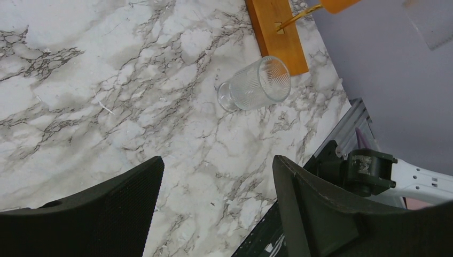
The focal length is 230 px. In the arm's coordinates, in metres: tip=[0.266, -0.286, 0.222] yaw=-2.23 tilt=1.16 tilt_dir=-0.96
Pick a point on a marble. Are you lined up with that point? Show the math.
Marble: pixel (115, 66)
Where the gripper would land if lowered straight down: (136, 169)
Offset right in the picture ≈ -0.039 m
Offset up in the picture ≈ 0.139 m
Picture right, in the arm's axes = (cos(yaw), sin(yaw)) = (cos(-2.23), sin(-2.23)) = (-0.612, -0.790)
Picture up, in the arm's axes = (-sin(yaw), cos(yaw)) = (0.790, -0.612)
Move = offset right × picture right + offset up × picture up = -0.039 × (-0.612, -0.790) + 0.139 × (0.790, -0.612) = (0.134, -0.054) m
Target = tip + move = (0.266, -0.286) + (0.134, -0.054) = (0.400, -0.340) m
Distance to move = √(0.134² + (-0.054)²) = 0.144 m
Lined up (within 0.02 m)? 0.144 ≥ 0.02, so no
